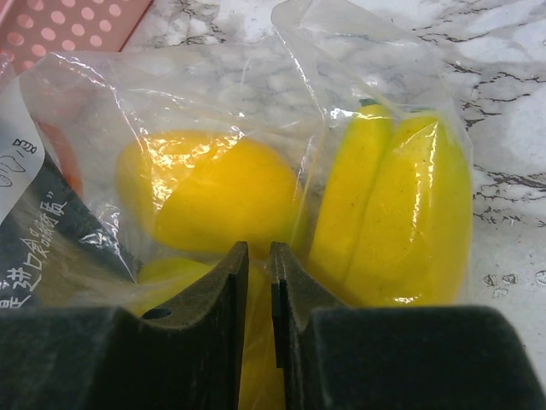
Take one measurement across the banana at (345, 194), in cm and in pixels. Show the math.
True span ≈ 1.8 cm
Edge pixels: (326, 189), (367, 201)
Apparent span = √((367 - 326)² + (201 - 189)²) = 43 px
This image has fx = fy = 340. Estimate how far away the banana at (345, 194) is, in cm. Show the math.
Depth = focal length × true span / apparent span = 340 × 1.8 / 43 = 14.2 cm
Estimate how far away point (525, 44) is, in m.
0.151
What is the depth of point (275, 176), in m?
0.157
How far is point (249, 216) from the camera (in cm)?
14.8
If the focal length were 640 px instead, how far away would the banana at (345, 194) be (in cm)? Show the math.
Depth = focal length × true span / apparent span = 640 × 1.8 / 43 = 26.8 cm
